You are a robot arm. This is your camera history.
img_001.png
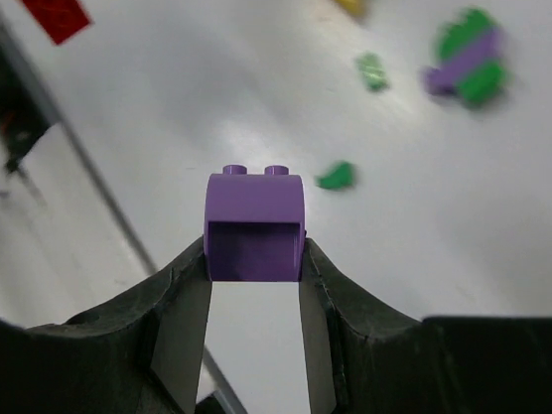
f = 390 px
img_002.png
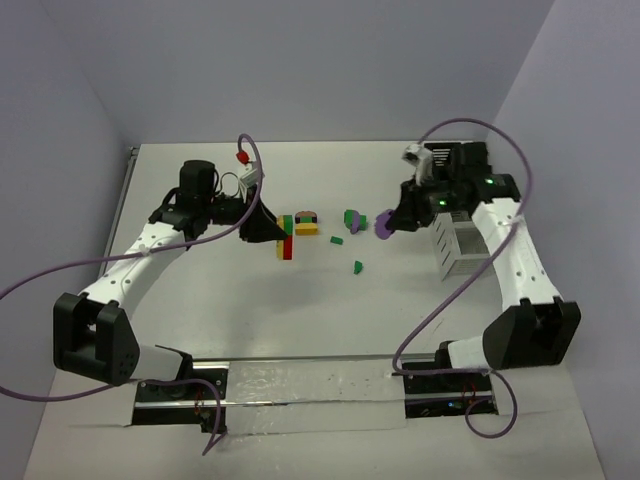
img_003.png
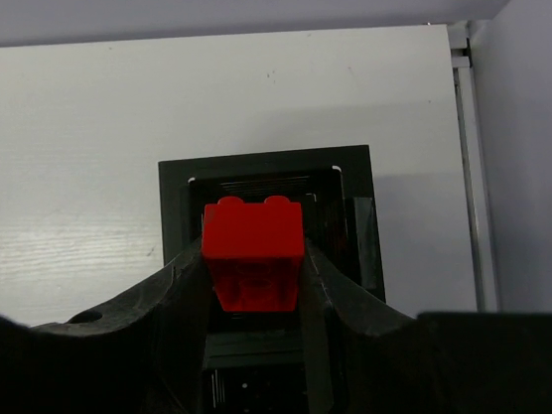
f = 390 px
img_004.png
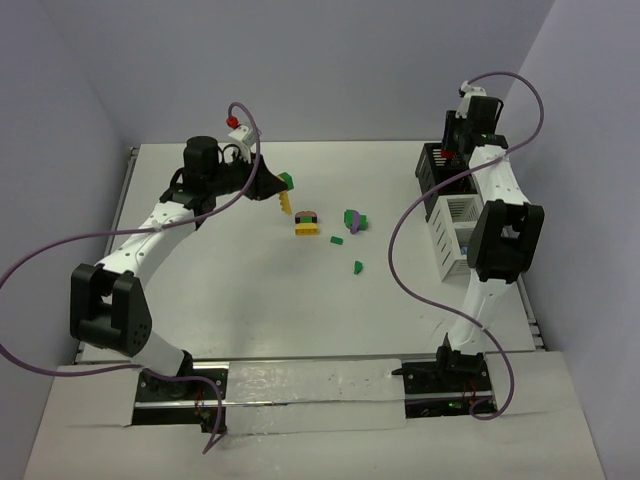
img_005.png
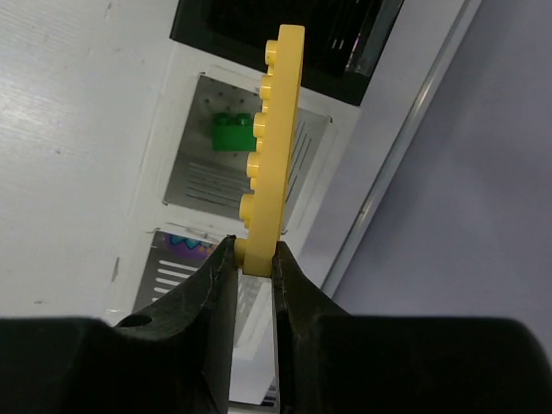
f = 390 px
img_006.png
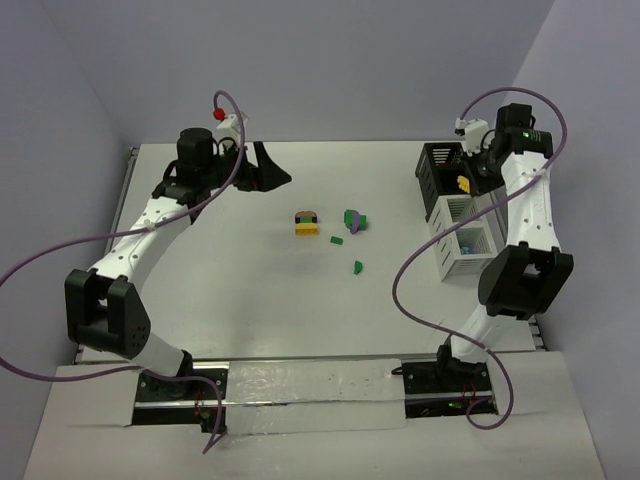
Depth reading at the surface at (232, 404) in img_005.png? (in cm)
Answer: 48.2 centimetres
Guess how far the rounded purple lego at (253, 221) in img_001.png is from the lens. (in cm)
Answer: 12.2 centimetres
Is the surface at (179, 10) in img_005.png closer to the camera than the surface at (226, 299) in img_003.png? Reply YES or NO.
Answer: NO
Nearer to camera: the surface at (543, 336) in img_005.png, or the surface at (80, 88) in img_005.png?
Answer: The surface at (543, 336) in img_005.png
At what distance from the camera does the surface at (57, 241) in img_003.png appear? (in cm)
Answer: 31.7 centimetres
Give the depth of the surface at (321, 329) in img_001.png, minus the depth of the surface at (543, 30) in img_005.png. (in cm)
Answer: -20.8 centimetres
